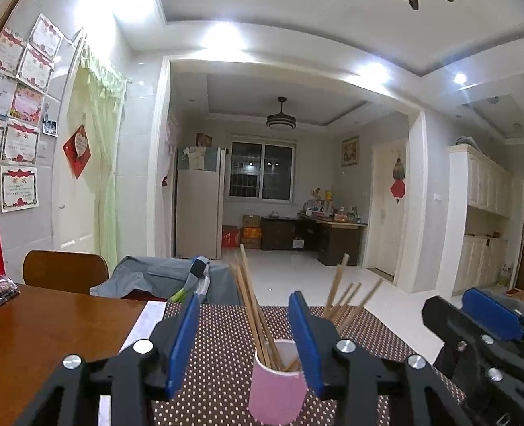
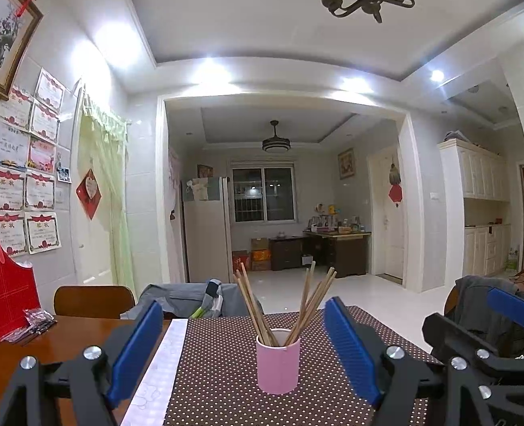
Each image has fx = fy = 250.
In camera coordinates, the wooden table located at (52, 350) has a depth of 0.41 m.
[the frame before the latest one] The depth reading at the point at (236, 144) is 4.80 m.
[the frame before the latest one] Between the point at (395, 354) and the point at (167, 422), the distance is 0.47 m.
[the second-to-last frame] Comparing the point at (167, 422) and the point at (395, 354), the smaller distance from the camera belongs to the point at (167, 422).
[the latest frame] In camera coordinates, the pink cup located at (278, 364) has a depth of 0.36 m.
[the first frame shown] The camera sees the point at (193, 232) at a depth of 3.59 m.
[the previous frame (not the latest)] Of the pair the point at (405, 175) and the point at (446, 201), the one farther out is the point at (405, 175).
